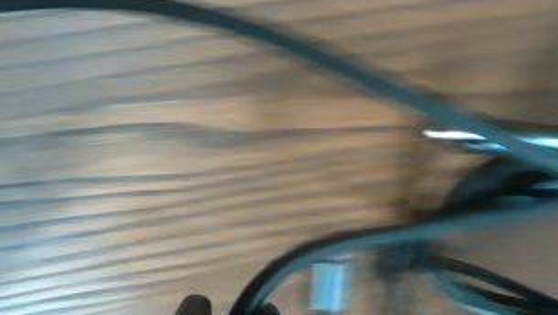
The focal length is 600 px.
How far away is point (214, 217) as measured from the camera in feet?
0.589

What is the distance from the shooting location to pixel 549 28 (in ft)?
0.760

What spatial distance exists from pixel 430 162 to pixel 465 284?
0.239 feet

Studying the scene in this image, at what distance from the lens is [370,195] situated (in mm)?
214

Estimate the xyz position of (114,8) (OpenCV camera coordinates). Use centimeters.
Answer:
(-3.9, -3.5, 13.6)

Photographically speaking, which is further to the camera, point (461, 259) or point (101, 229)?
point (461, 259)

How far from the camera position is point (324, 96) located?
18.3 centimetres

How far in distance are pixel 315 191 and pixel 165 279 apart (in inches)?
2.20

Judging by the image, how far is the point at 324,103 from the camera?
0.605 ft

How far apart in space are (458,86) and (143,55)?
0.120 meters

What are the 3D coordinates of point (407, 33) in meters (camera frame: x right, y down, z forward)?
(0.041, -0.040, 0.192)

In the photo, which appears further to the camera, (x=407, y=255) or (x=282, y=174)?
(x=407, y=255)

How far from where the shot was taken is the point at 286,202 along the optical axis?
0.193m

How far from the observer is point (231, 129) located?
169 millimetres

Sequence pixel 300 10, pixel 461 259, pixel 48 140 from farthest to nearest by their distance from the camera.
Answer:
pixel 461 259
pixel 300 10
pixel 48 140

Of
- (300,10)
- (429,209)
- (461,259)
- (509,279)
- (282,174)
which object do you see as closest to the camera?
(300,10)

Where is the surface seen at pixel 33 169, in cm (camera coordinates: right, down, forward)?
(-6.0, 0.3, 14.2)

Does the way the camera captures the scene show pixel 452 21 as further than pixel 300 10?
Yes

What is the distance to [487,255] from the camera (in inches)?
10.59

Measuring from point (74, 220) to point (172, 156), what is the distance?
0.031m

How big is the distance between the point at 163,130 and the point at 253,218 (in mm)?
46

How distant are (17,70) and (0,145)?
0.019m

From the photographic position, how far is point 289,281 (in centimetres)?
20.9
